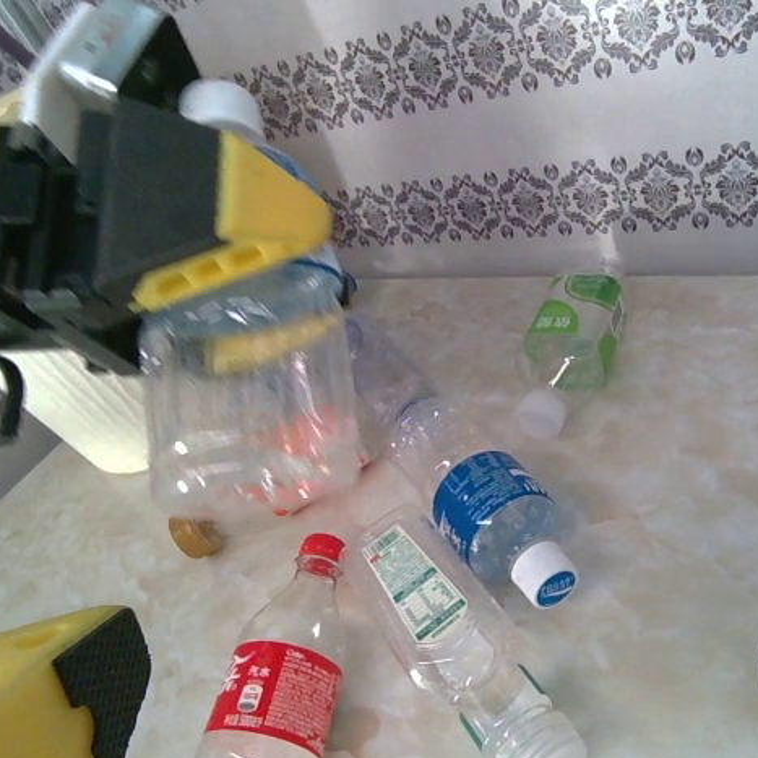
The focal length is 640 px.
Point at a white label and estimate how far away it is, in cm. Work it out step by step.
Pixel: (430, 607)
Endpoints: (392, 599), (438, 569)
Apparent size = √((438 − 392)² + (599 − 569)²) = 55 px
Actual size ≈ 2.9 cm
Depth = focal length × actual size / apparent size = 640 × 2.9 / 55 = 33.7 cm
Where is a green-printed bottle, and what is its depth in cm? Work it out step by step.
Pixel: (572, 340)
Endpoints: (526, 334), (612, 358)
Apparent size = √((612 − 526)² + (358 − 334)²) = 89 px
Actual size ≈ 6.5 cm
Depth = focal length × actual size / apparent size = 640 × 6.5 / 89 = 46.7 cm
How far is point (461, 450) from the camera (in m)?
0.432
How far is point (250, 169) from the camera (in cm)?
18.8
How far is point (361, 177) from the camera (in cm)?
65.2
